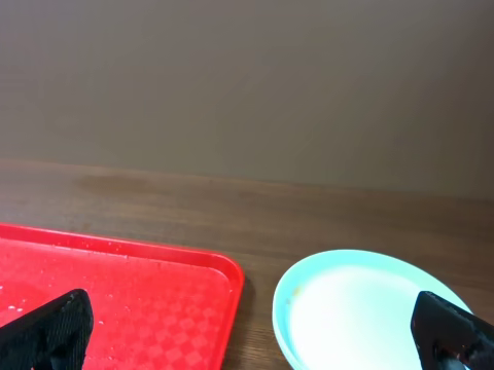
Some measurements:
L/R offset to the tray located at 163,288 from the tips in centimeters? Reply in plain English.

The left-right offset of the tray located at 163,288 with respect to the end effector is 9.8 cm to the left.

What's the camera depth reading for the tray located at 163,288 in centimeters? Reply in plain English.

The tray located at 163,288 lies at roughly 36.1 cm from the camera.

